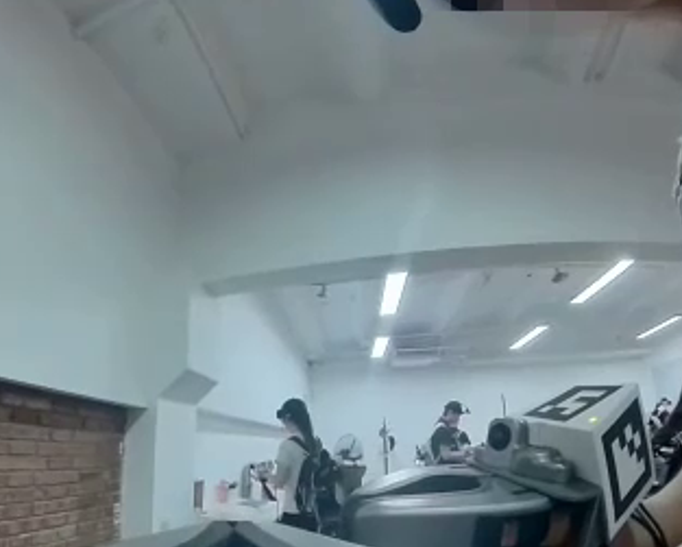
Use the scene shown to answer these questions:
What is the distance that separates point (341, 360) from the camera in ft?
19.489

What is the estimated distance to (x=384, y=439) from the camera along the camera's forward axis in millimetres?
5293

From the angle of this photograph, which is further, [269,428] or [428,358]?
[428,358]

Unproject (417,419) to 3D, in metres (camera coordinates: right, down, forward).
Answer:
(1.427, 2.430, 5.493)

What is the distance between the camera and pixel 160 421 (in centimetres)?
128.1

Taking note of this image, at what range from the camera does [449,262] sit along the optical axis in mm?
1824

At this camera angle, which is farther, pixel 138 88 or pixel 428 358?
pixel 428 358

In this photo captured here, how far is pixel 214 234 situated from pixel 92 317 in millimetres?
918

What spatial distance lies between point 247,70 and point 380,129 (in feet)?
2.869

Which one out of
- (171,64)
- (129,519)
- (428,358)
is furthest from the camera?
(428,358)

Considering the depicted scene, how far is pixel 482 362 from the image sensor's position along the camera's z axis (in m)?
5.924

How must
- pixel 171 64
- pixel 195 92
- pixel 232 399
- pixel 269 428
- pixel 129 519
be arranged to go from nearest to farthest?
1. pixel 129 519
2. pixel 171 64
3. pixel 195 92
4. pixel 232 399
5. pixel 269 428

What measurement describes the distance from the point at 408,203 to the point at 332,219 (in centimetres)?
40.7

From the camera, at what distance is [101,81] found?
53.42 inches

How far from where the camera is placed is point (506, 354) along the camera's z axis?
6019mm

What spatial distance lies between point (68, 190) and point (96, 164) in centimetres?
26.5

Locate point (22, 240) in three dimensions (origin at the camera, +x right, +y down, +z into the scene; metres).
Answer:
(-1.010, -0.178, 0.767)

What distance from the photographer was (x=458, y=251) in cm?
173.4

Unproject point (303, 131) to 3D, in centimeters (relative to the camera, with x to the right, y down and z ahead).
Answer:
(-20.0, -92.0, 215.0)

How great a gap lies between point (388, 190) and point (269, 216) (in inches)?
26.19

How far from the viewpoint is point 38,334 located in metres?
0.754

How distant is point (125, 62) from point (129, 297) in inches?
52.71
